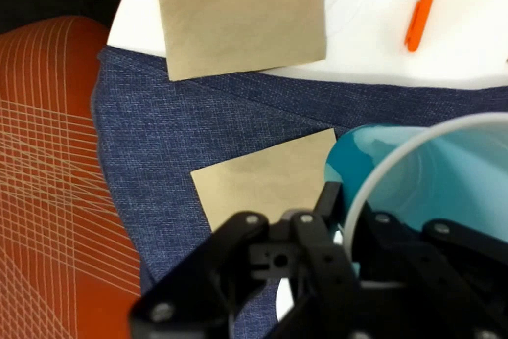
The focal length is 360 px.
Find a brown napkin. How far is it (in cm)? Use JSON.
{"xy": [239, 29], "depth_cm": 36.7}
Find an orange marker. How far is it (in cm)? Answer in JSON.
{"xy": [422, 9], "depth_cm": 37.5}
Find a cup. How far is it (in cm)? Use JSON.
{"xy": [480, 170], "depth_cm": 19.9}
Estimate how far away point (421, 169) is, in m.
0.24
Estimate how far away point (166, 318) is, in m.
0.08
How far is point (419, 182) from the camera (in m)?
0.24
